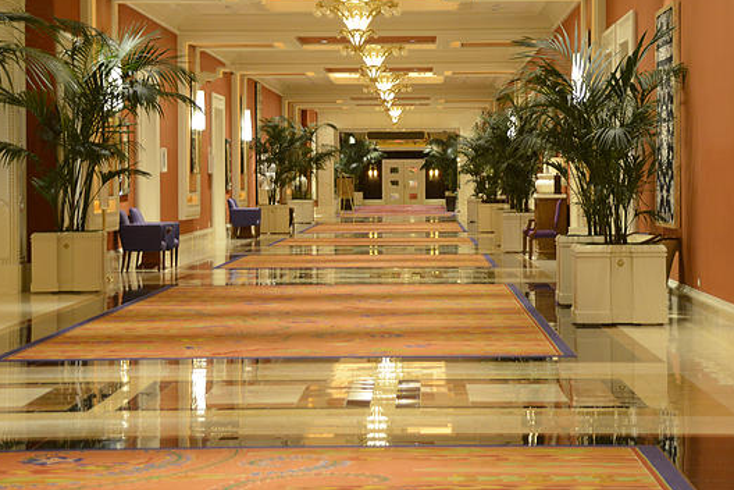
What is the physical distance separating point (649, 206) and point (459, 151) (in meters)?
10.9

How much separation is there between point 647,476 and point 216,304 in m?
7.49

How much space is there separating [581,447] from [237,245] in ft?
56.0

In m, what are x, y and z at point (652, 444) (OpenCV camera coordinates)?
(1.24, 0.86, 5.49)

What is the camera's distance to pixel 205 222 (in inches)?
961

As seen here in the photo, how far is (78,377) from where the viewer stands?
7597mm

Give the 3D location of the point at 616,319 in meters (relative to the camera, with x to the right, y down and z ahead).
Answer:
(1.96, 0.58, 9.86)

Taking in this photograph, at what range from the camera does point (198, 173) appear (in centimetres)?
2338

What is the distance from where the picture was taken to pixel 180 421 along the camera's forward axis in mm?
6197

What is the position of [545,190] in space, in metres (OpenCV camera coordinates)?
(2.73, -0.84, 19.12)

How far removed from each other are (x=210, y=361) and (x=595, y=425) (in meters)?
3.10

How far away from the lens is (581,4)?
54.0 feet

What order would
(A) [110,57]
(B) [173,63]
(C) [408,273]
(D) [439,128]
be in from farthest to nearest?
(D) [439,128] > (B) [173,63] > (C) [408,273] > (A) [110,57]

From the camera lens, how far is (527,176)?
19844mm

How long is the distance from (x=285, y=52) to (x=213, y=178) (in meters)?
3.30

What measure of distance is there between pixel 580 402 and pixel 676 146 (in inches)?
204

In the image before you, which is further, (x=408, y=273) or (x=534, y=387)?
(x=408, y=273)

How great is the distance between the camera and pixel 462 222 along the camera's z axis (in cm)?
3349

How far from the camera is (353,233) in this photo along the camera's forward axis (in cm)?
2738

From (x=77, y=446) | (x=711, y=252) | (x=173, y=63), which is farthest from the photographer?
(x=173, y=63)

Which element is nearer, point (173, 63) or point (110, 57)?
point (110, 57)

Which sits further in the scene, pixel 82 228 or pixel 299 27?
pixel 299 27

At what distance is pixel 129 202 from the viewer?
1829 centimetres
